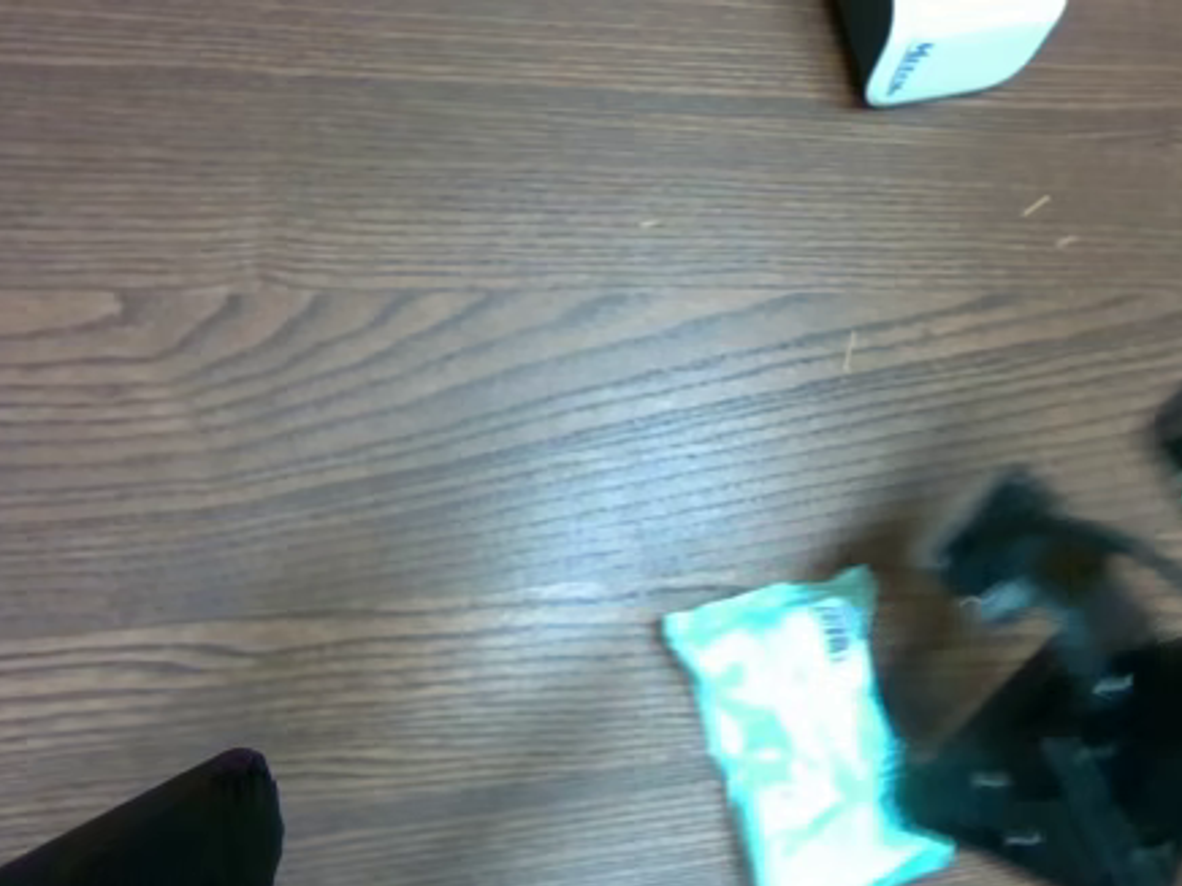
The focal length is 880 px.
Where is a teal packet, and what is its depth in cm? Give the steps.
Position in the image: (771, 648)
Opposite edges: (728, 781), (891, 730)
Apparent size = sqrt((891 - 728)**2 + (781 - 730)**2) = 171 px
True size ~ 7.0 cm
Distance = focal length * true size / apparent size = 880 * 7.0 / 171 = 36.0 cm
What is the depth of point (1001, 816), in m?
0.290
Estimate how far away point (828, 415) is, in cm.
38.4
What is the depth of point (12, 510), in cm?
30.1
